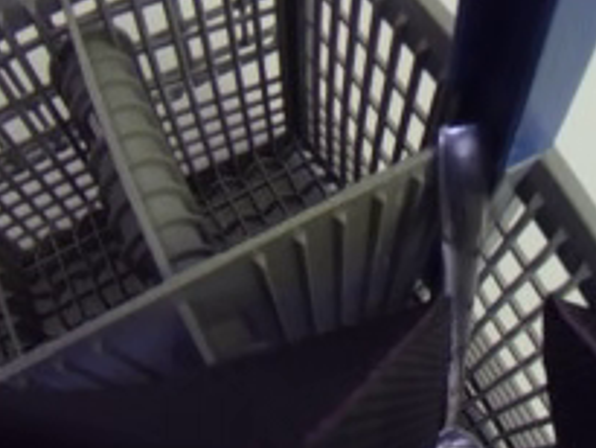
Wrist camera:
measured depth of the point at x=257, y=277: 0.113 metres
the point at x=196, y=417 z distance from camera: 0.052 metres
dist the point at x=582, y=123 to the point at x=257, y=277: 0.175 metres
the point at x=10, y=408 range from camera: 0.047 metres
farthest of the point at x=100, y=257 and the point at x=376, y=382: the point at x=100, y=257
Distance (the point at x=100, y=257, the point at x=10, y=408): 0.175 metres
